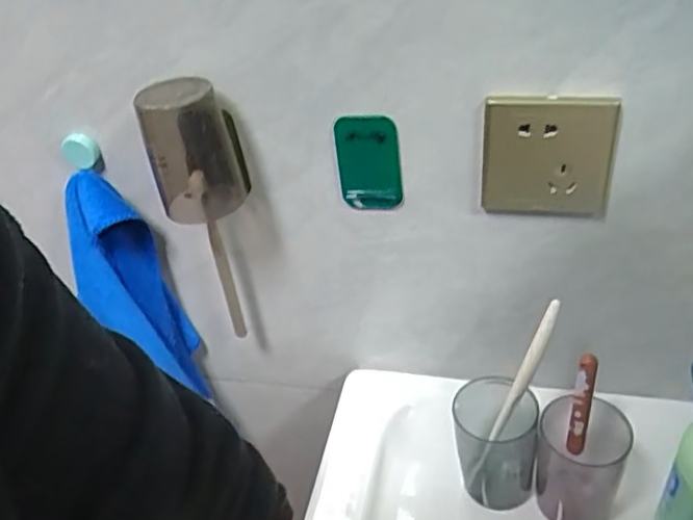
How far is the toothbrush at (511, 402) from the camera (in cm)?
50.5
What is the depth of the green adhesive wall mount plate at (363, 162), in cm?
50.2
